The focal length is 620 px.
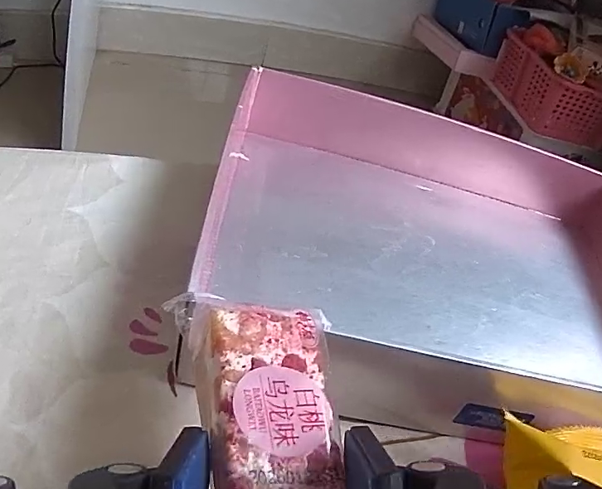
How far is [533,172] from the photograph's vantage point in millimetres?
378

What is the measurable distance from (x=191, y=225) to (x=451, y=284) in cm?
13.5

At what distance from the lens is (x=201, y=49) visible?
1156 mm

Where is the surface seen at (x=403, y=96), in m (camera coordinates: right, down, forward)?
(0.215, -0.312, 1.263)

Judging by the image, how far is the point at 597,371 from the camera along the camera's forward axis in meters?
0.29

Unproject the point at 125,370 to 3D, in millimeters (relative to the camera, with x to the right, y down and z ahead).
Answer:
(-67, 48, 227)

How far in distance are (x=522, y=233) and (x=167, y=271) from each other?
223mm

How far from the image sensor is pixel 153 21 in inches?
43.31

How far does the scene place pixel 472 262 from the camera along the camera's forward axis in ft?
1.10

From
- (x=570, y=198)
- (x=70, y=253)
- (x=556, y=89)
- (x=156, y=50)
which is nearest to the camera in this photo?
(x=70, y=253)

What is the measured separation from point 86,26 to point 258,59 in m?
0.47

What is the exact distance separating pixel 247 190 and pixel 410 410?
6.03 inches

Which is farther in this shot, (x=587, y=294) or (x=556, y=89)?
(x=556, y=89)

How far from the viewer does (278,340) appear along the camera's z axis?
17.3cm

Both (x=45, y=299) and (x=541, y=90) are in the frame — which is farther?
(x=541, y=90)

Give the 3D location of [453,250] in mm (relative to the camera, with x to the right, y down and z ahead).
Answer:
(84, 3, 337)

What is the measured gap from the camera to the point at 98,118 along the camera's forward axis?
0.94 m

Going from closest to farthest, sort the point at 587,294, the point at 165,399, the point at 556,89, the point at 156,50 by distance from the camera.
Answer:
the point at 165,399, the point at 587,294, the point at 556,89, the point at 156,50

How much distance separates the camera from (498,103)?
41.03 inches

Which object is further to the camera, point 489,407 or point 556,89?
point 556,89

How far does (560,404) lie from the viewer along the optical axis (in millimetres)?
224

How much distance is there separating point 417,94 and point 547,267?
99.8cm

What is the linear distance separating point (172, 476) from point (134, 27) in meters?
1.13
